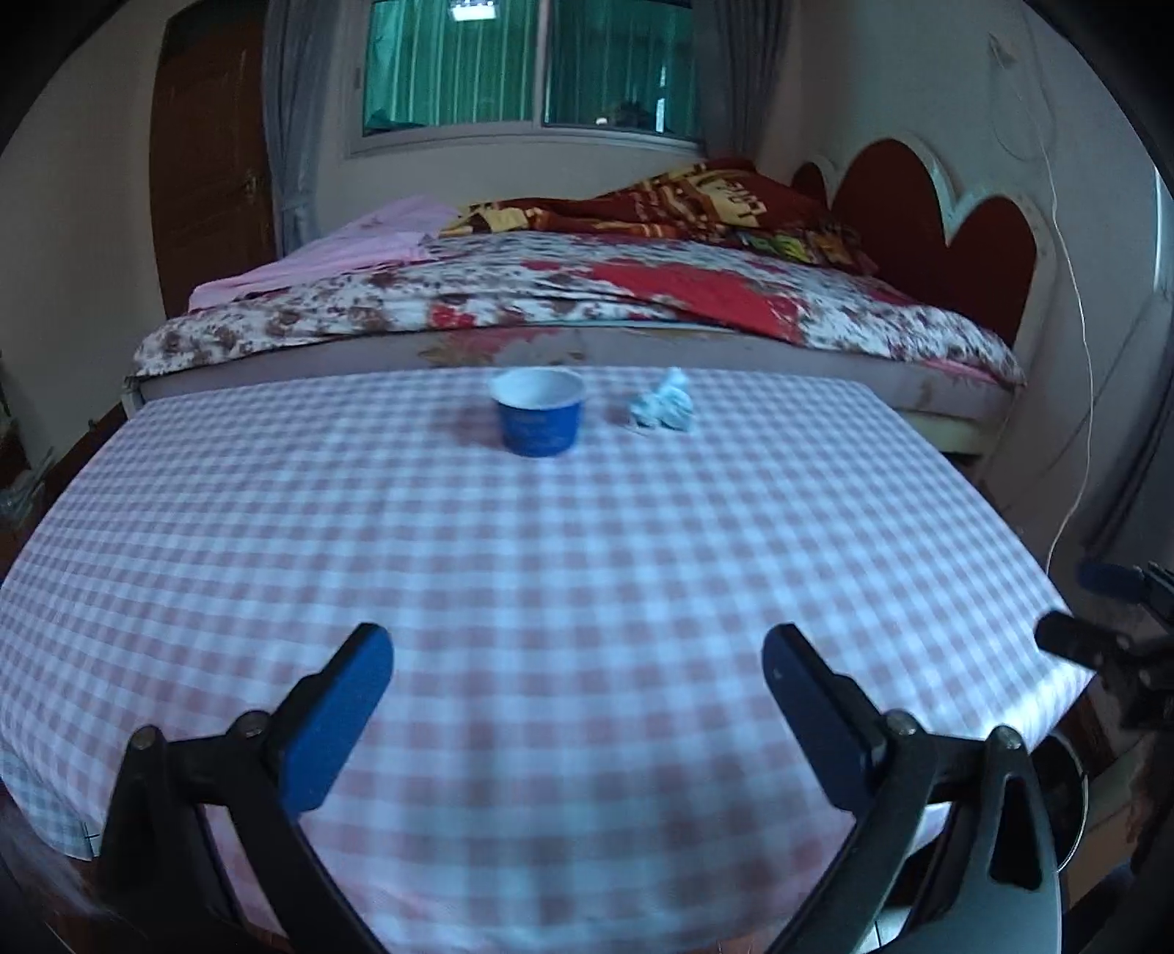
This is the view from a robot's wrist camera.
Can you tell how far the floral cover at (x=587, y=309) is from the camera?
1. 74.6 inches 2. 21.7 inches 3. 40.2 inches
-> 2. 21.7 inches
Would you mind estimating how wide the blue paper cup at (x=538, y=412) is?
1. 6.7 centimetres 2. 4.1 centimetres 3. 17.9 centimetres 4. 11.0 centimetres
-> 1. 6.7 centimetres
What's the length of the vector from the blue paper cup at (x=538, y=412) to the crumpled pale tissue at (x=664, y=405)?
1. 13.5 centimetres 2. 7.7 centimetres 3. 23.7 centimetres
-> 1. 13.5 centimetres
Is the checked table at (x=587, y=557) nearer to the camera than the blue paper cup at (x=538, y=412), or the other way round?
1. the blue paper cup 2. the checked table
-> 2. the checked table
